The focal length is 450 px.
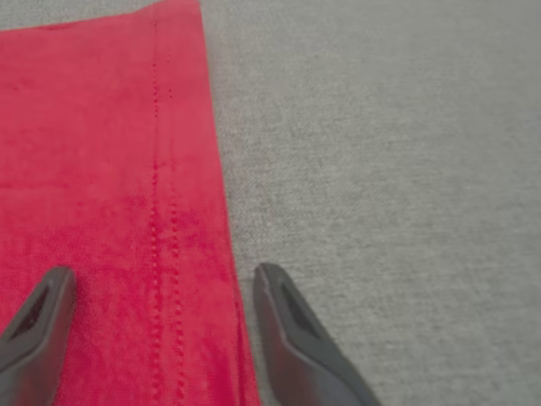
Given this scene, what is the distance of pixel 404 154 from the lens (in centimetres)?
13.8

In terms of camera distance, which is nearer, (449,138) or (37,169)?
(37,169)

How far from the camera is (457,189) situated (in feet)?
0.427

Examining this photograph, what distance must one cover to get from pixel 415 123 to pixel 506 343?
0.229 feet

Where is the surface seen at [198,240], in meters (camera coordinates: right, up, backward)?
(-0.017, -0.009, -0.104)

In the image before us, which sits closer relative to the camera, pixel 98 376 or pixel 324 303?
pixel 98 376

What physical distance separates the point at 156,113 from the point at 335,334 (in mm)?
81

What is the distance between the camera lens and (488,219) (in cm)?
12.4

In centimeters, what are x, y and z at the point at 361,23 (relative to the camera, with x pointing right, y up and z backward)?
(3.3, 7.0, -19.3)

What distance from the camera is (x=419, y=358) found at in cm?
9.6

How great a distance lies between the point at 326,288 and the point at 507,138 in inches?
3.13

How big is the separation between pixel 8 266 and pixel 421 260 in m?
0.096

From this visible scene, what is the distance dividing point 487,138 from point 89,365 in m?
0.127

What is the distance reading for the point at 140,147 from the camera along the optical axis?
0.123 m

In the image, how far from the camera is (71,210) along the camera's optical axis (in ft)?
0.348

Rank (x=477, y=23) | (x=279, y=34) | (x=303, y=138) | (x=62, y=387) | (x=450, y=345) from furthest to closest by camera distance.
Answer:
1. (x=477, y=23)
2. (x=279, y=34)
3. (x=303, y=138)
4. (x=450, y=345)
5. (x=62, y=387)

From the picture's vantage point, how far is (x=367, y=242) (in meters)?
0.114

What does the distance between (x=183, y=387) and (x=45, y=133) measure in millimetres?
86

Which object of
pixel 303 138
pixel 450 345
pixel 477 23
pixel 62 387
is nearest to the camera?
pixel 62 387

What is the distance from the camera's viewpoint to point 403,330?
0.100 meters

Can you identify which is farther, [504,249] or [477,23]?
[477,23]

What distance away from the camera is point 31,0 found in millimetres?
191

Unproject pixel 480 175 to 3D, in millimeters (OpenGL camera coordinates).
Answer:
(54, 7, -135)
